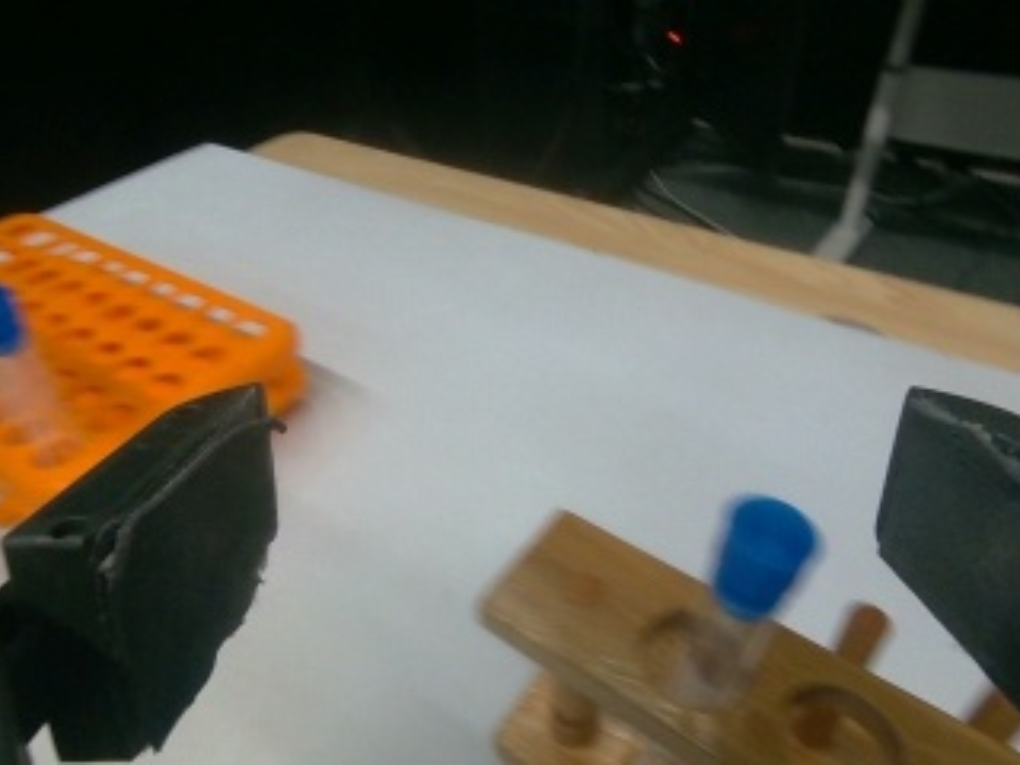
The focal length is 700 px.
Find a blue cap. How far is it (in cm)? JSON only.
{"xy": [772, 537], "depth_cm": 11.9}
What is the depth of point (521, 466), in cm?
30.4
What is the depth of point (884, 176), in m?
1.83
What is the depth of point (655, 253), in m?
0.47
